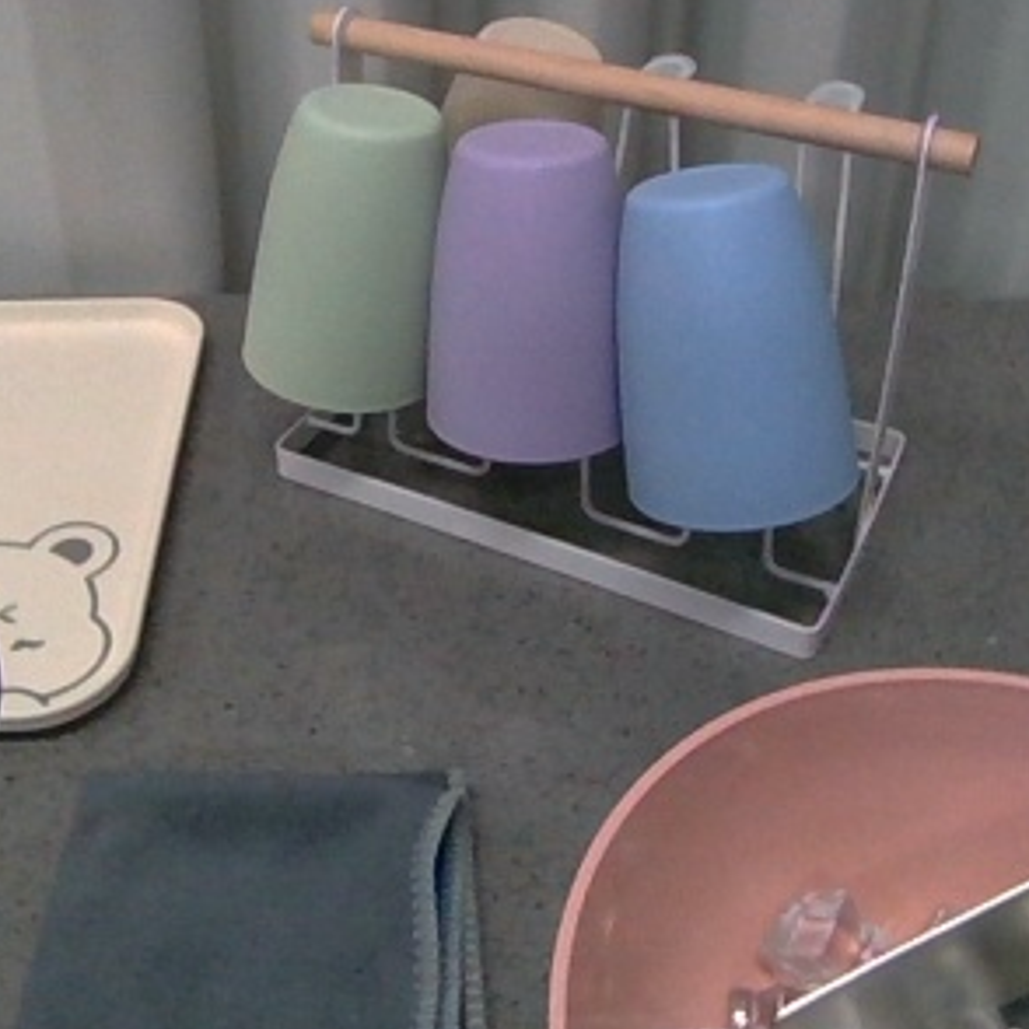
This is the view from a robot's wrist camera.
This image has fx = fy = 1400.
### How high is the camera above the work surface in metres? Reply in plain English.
It's 0.351 m up.

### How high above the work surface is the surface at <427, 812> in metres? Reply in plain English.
It's 0.022 m up.

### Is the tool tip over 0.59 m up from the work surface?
No.

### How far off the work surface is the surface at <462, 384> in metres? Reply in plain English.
It's 0.080 m up.

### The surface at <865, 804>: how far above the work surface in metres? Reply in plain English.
It's 0.068 m up.

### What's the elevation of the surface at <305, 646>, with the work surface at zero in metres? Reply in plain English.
It's 0.000 m up.

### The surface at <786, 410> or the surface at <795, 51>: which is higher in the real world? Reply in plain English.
It's the surface at <795, 51>.

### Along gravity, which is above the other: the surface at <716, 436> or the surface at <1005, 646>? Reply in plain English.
It's the surface at <716, 436>.

